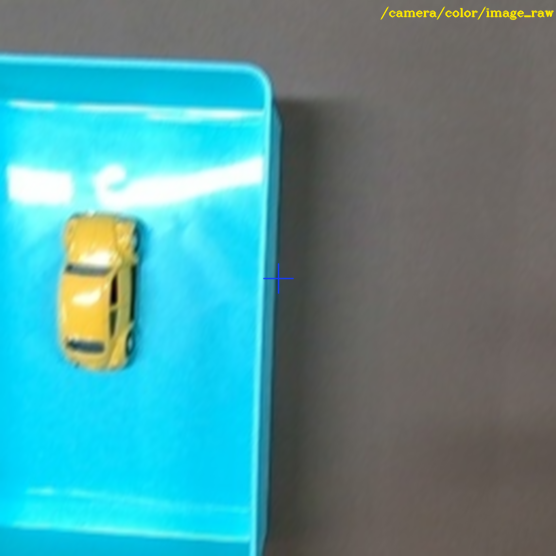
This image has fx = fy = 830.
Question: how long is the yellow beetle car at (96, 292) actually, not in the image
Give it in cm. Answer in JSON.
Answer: {"result_cm": 10.2}

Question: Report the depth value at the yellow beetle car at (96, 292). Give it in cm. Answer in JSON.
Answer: {"result_cm": 52.7}

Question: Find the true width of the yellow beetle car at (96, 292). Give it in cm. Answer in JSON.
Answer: {"result_cm": 4.8}

